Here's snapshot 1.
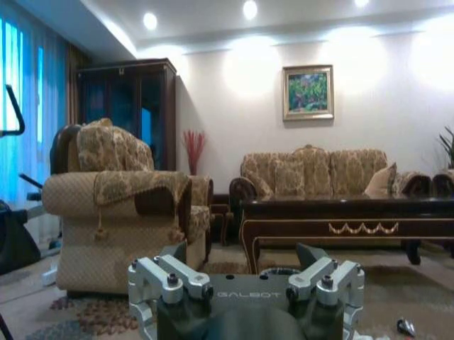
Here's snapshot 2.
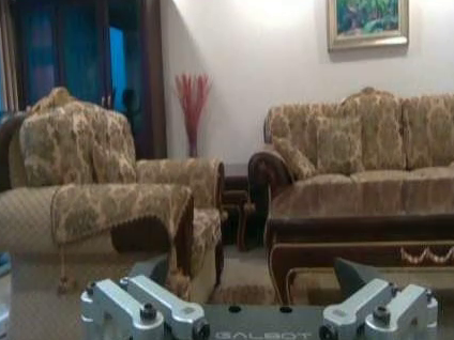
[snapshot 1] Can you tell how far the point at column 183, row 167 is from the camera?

12.4 feet.

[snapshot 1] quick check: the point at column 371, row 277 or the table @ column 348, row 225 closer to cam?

The table @ column 348, row 225.

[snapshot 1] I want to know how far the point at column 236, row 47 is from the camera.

12.5 feet.

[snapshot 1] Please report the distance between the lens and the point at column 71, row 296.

5.3 feet.

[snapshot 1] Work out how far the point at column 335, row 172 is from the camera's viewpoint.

10.6 feet.

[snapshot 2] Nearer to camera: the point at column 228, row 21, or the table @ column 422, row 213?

The table @ column 422, row 213.

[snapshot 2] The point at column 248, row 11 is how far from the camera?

11.8 feet.

